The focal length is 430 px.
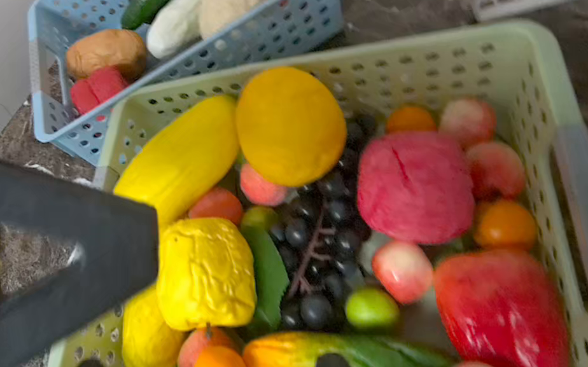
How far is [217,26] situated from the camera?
34.1cm

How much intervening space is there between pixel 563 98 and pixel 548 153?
31 mm

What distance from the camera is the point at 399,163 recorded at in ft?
0.869

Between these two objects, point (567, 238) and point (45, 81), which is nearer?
point (567, 238)

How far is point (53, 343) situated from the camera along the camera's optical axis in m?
0.079

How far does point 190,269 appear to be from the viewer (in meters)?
0.254

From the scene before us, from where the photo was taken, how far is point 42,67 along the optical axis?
0.374 m

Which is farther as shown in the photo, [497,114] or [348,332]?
[497,114]

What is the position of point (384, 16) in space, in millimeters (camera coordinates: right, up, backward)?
(77, 141, -391)

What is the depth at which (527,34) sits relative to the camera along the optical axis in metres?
0.259

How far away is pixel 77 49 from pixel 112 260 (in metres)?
0.392

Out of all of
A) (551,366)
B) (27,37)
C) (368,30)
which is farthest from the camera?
(27,37)

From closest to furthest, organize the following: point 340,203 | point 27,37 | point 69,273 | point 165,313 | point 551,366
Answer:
1. point 69,273
2. point 551,366
3. point 165,313
4. point 340,203
5. point 27,37

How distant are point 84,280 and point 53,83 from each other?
371 mm

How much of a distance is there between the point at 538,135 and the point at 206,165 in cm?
19.5

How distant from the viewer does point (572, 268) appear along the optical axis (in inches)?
9.63

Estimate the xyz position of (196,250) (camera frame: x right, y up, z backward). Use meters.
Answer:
(-0.061, -0.038, -0.260)

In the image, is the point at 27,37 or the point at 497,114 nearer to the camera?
the point at 497,114

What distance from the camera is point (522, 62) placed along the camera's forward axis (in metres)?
0.273

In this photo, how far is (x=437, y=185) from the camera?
0.257 metres

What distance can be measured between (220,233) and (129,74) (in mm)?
229

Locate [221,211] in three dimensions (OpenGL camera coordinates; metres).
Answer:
(-0.056, -0.019, -0.318)

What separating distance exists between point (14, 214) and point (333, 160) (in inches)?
8.75
